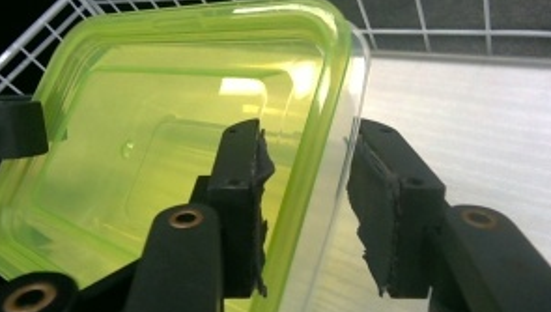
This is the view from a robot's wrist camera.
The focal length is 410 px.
Prompt: How far are the surface at column 219, row 195 and the surface at column 197, row 99 from each other in m?
Response: ~0.111 m.

Prompt: Kindly provide the distance between the surface at column 234, row 262 and the surface at column 182, row 307. (in m)
Response: ~0.026 m.

Prompt: Estimate the distance from the camera to the surface at column 219, row 195. (in m)
Response: ~0.069 m.

Prompt: What is the true 3D distance from the surface at column 436, row 197 to the surface at column 419, row 223 in m?
Response: ~0.005 m.

Prompt: Could you estimate how far the surface at column 182, row 307 is from the camera in m?
Response: ~0.048 m.

Prompt: How far into the scene is the surface at column 436, row 197, counting from the camera in m?
Response: ~0.068 m.

Prompt: Compare the depth of the surface at column 234, row 262 and the surface at column 197, row 99; which is closer to the camera?
Response: The surface at column 234, row 262.

